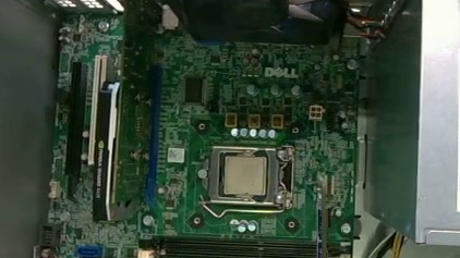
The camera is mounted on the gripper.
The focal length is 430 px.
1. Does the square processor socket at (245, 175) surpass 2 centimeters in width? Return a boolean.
True
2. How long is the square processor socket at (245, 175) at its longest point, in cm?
6.6 centimeters
